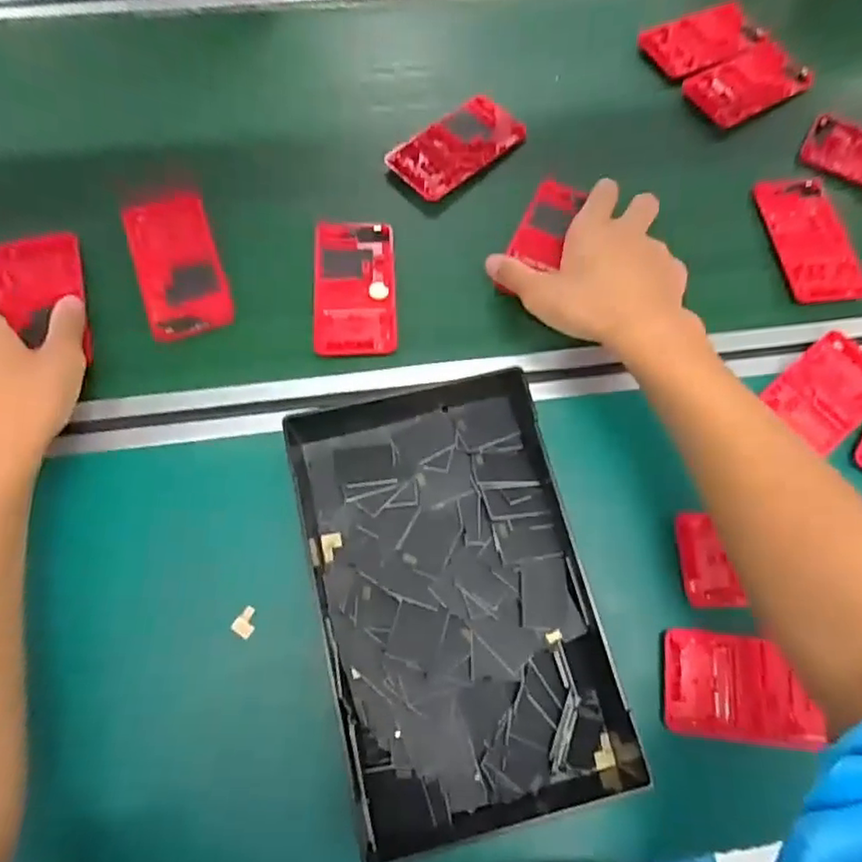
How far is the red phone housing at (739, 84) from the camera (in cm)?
57.6
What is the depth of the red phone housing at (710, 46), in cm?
59.7
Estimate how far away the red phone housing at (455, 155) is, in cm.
54.2
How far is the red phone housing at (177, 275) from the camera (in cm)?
49.3
